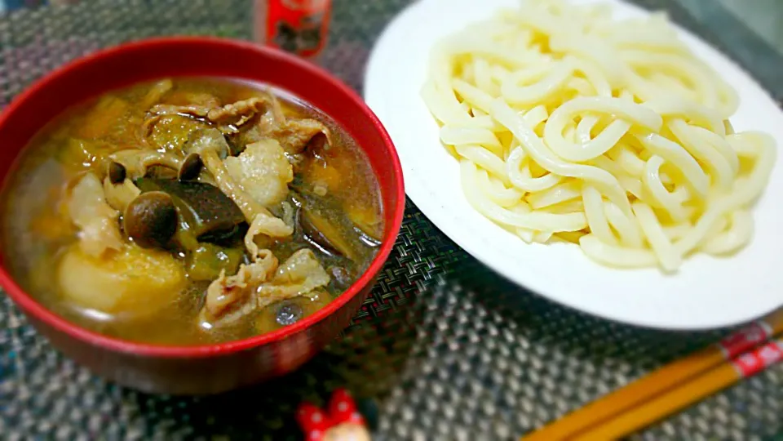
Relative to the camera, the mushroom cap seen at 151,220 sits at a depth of 10.9 inches.
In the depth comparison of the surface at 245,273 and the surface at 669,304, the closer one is the surface at 245,273.
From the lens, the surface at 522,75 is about 15.4 inches away.
